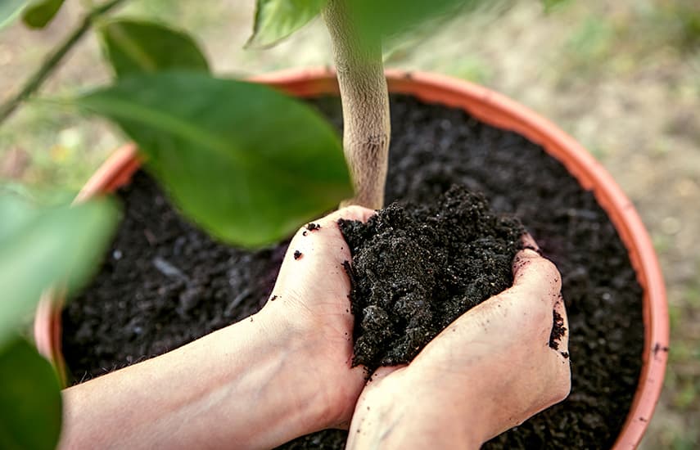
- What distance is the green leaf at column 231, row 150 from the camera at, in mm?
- Its depth is about 390 mm.
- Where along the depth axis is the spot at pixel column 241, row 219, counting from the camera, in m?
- The depth is 0.387 m.
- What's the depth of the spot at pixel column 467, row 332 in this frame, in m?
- 0.520 m.
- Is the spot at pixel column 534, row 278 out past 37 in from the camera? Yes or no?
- No
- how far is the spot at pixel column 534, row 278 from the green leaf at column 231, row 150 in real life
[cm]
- They're about 21.4 cm apart.
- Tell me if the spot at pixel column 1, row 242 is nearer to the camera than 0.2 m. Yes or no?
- No
